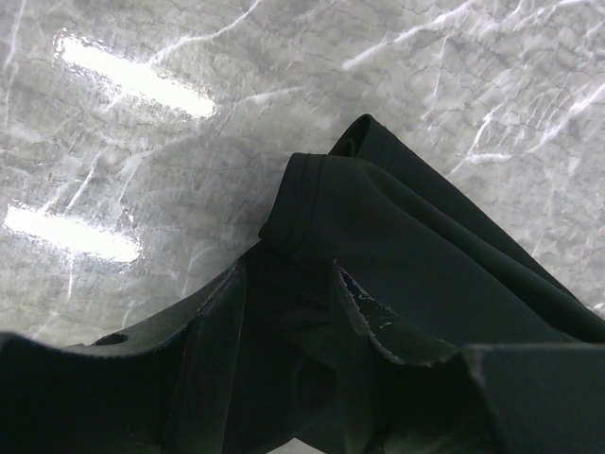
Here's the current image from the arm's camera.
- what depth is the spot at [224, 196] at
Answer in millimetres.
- About 166 mm
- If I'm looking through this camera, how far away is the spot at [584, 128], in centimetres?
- About 22 cm
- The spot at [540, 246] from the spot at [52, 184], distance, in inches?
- About 10 in
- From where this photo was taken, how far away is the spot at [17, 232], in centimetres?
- About 15 cm
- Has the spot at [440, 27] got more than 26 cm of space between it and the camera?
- Nope
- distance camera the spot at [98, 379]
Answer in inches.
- About 2 in
